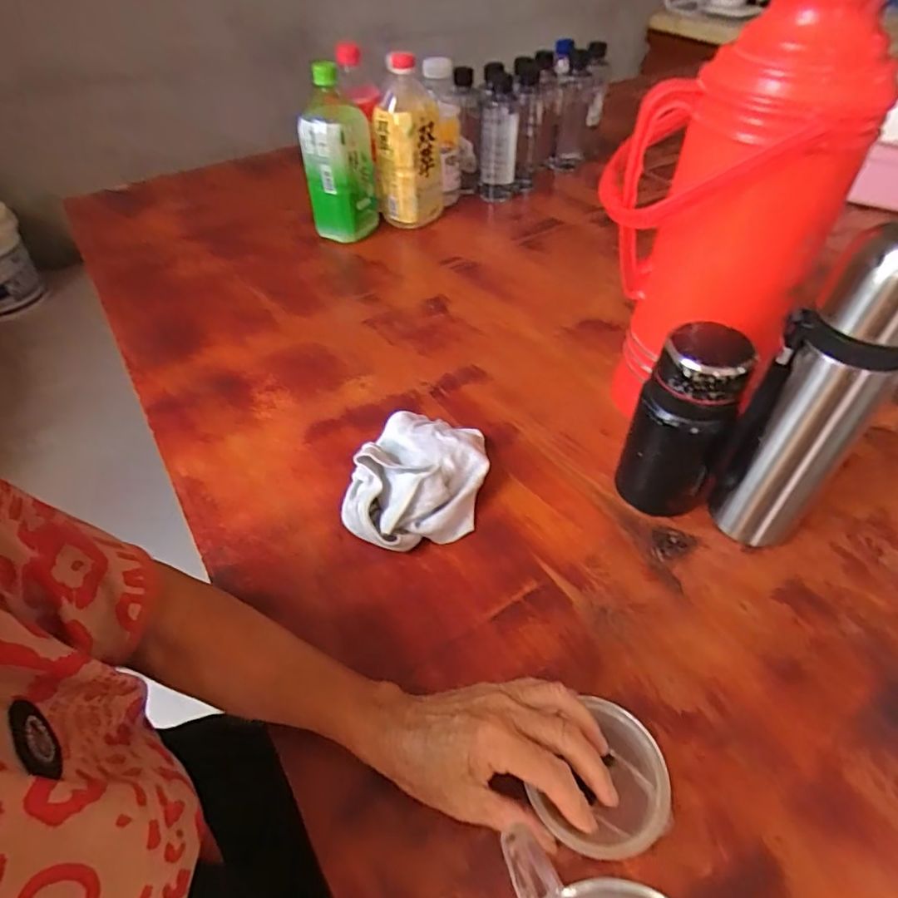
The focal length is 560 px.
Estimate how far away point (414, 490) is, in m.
0.465
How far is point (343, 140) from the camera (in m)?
0.762
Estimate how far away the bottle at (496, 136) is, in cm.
91.3
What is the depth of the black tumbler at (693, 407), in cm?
45.1
